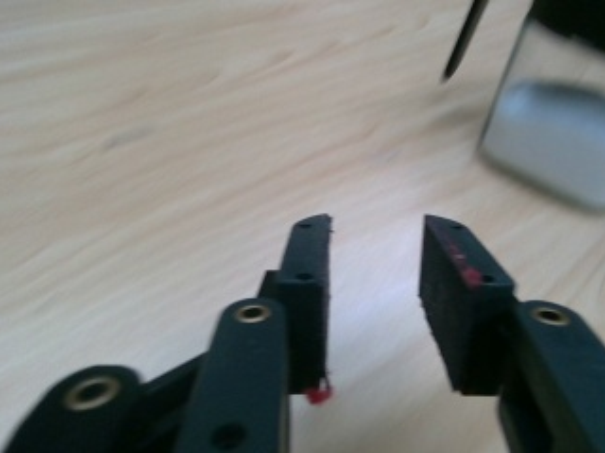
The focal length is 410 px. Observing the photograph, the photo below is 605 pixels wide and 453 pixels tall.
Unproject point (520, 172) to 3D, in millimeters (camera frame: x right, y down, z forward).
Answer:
(103, -25, 184)

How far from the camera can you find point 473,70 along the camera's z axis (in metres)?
0.255

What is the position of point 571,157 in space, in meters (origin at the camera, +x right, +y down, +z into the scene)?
(0.113, -0.029, 0.162)

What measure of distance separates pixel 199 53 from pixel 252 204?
0.139 meters

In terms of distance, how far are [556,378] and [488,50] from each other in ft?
0.918

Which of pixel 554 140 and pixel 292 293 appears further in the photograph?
pixel 554 140

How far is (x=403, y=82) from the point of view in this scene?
0.804 feet

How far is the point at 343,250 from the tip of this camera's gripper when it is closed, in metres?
0.051

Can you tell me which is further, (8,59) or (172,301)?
(8,59)

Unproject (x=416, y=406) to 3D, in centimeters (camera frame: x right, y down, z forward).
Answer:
(3.5, 5.6, 12.3)

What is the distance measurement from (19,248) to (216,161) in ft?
0.278

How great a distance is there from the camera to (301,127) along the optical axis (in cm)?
21.5

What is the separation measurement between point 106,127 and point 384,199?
0.474 feet

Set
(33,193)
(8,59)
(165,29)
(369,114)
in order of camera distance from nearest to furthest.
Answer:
(33,193)
(369,114)
(8,59)
(165,29)

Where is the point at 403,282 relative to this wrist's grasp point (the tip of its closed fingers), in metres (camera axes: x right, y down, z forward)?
(0.019, 0.013, 0.040)

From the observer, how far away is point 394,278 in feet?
0.505

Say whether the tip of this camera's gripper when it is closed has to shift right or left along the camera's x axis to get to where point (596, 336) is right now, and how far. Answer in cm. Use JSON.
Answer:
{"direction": "right", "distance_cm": 2.6}

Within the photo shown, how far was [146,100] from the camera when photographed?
0.758 feet

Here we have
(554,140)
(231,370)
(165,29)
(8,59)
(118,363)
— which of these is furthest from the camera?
(165,29)

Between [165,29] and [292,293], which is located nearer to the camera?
[292,293]

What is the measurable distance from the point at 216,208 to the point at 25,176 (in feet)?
0.292

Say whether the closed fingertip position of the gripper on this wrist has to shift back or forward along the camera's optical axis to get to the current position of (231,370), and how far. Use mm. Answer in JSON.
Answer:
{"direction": "back", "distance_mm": 54}

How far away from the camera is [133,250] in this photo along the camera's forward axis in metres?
0.165

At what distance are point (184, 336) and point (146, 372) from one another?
0.050ft

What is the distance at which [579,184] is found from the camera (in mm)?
166

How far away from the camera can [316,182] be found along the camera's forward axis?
0.189 meters

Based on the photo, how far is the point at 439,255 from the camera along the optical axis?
0.288ft
